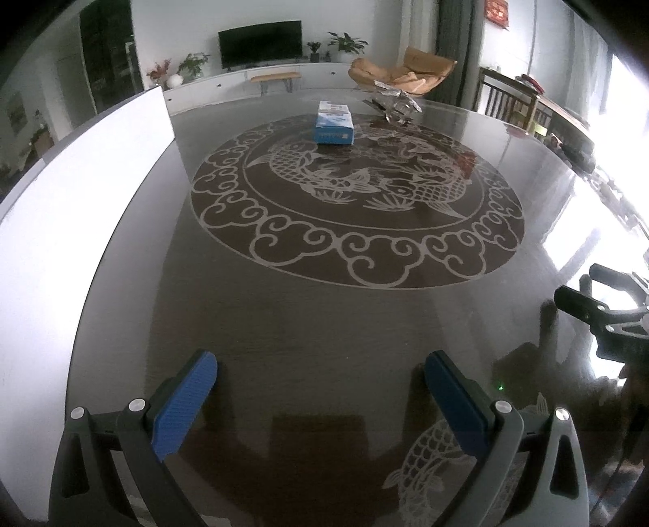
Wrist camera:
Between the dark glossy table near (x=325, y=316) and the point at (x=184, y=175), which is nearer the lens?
dark glossy table near (x=325, y=316)
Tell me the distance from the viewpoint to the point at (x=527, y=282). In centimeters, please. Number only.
13.1
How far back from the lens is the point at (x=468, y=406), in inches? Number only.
2.6
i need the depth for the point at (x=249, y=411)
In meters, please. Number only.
0.095
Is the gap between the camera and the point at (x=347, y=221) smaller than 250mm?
Yes.
